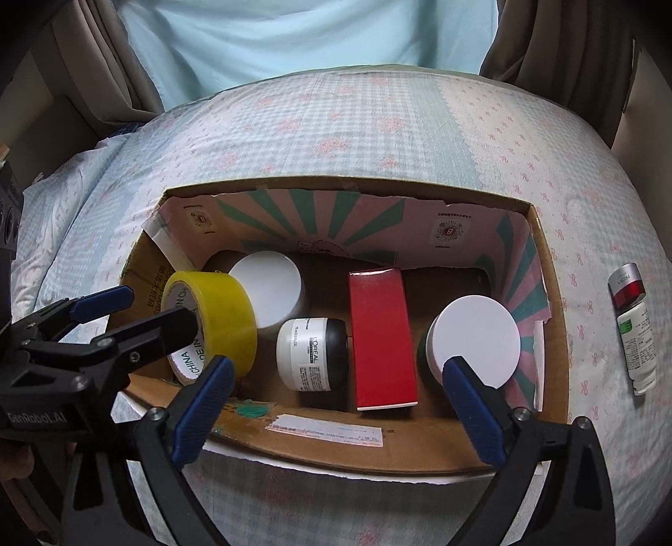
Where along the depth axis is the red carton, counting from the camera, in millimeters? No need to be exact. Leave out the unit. 174
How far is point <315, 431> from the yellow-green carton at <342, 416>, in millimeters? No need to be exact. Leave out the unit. No yellow-green carton in view.
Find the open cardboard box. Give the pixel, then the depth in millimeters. <336, 452>, 106 mm
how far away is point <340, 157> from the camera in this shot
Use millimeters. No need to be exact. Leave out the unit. 307
